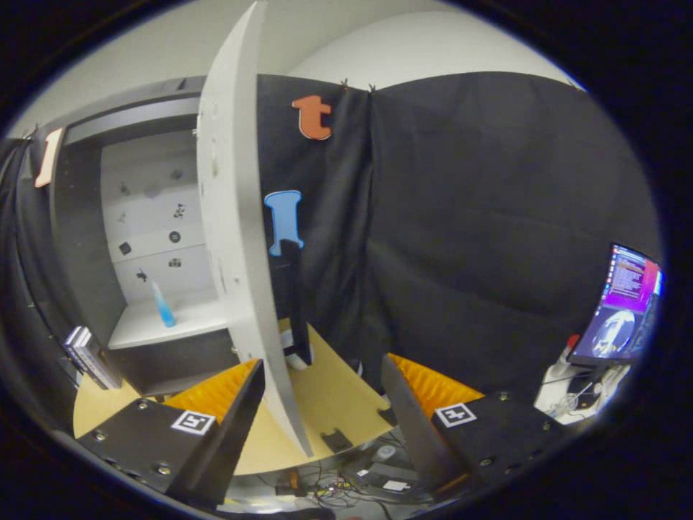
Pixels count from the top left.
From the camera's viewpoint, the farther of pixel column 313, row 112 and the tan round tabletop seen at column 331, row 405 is pixel column 313, row 112.
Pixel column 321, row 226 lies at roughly 1072 millimeters from the camera.
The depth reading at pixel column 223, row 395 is 85 millimeters.
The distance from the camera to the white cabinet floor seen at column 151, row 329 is 396 millimeters.
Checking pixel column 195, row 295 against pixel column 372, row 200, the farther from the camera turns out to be pixel column 372, row 200.
